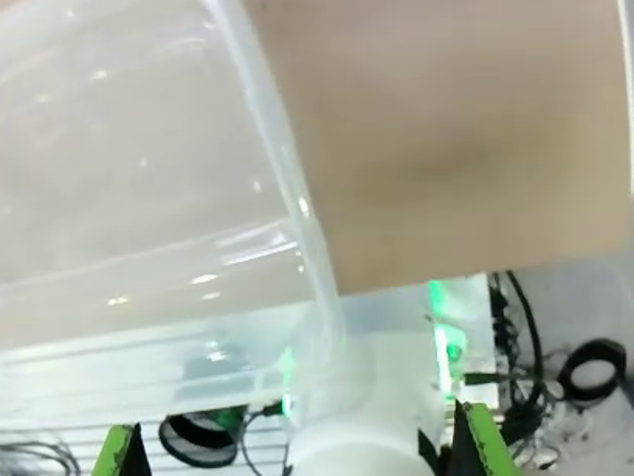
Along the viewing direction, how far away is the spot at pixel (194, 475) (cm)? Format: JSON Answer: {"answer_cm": 69.0}
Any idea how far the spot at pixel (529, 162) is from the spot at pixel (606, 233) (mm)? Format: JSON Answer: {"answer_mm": 71}
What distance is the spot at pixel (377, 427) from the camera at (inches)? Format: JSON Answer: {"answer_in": 15.0}
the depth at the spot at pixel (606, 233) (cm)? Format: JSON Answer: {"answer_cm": 31.6}
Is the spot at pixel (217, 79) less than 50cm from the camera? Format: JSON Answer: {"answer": true}
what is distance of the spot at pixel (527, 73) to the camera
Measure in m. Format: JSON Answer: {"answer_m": 0.278}
